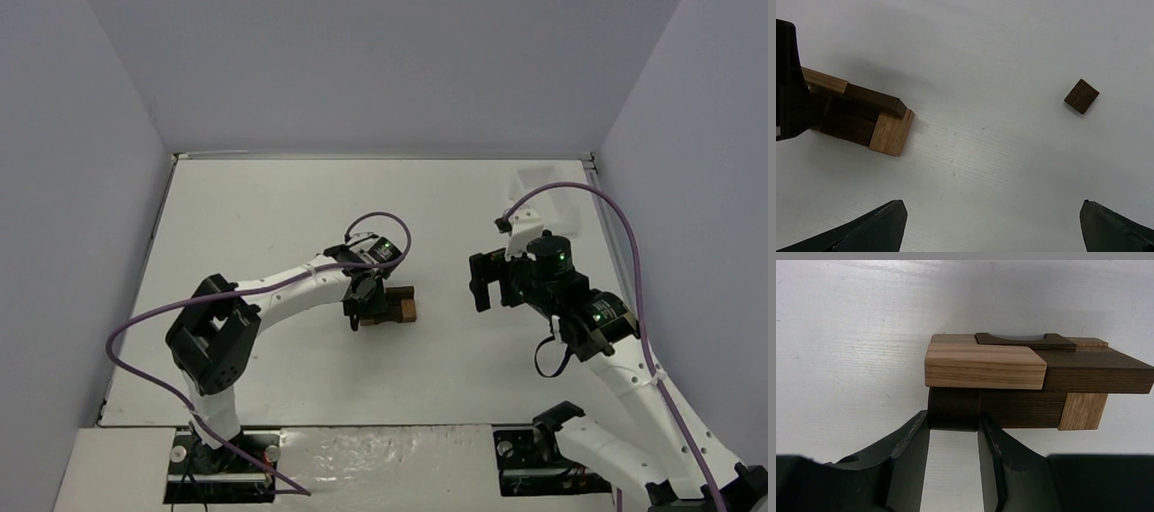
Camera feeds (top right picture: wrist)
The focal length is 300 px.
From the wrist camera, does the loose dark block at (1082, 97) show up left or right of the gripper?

right

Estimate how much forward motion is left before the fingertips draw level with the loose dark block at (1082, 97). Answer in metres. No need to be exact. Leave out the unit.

0.21

